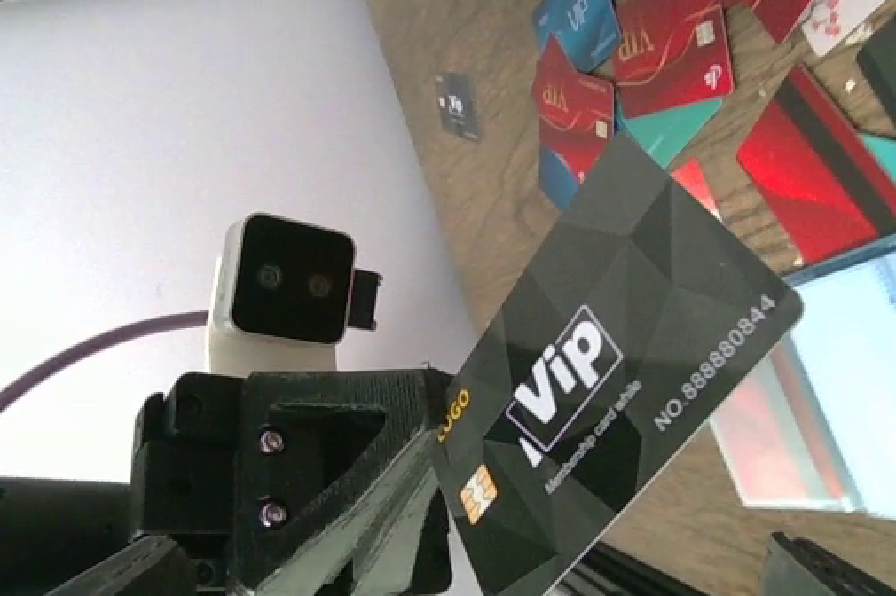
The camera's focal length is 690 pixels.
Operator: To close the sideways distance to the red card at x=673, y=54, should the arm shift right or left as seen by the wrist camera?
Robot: right
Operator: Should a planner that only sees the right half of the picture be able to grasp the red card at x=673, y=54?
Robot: yes
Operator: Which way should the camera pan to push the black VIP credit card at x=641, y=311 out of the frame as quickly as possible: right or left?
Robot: left
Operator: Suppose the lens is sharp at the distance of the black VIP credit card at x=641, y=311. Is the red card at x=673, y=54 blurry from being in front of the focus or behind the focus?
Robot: behind the focus
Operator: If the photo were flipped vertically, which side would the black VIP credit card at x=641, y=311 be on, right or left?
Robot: right
